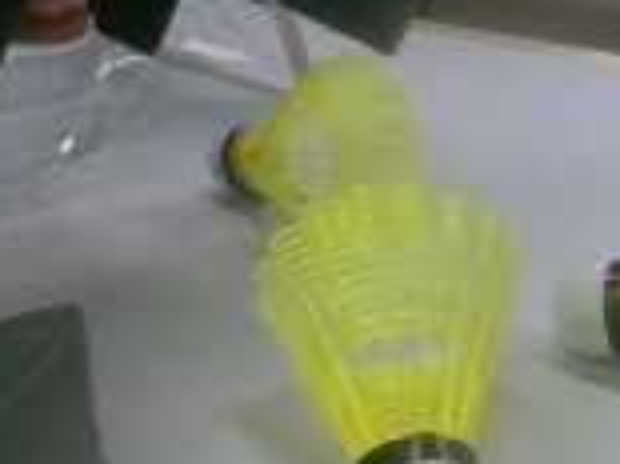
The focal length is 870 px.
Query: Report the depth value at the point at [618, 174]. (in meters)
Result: About 0.348 meters.
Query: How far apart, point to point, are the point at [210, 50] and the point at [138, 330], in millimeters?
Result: About 256 millimeters.
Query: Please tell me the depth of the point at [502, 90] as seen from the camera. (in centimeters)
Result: About 45.6 centimeters.
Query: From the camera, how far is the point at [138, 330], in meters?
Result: About 0.266 meters.
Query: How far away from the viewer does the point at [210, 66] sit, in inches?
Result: About 19.6 inches.
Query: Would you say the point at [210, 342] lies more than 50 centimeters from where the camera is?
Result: No.
